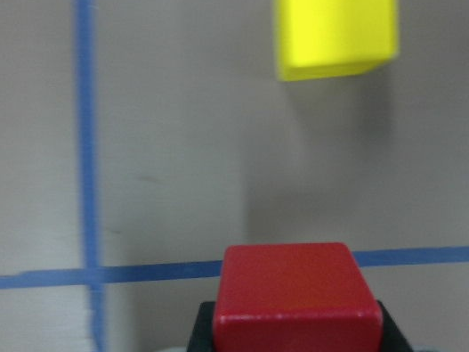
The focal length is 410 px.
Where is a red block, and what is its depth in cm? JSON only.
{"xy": [297, 318], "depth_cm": 12.3}
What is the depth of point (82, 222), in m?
0.238
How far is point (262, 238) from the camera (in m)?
0.244
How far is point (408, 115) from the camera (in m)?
0.242
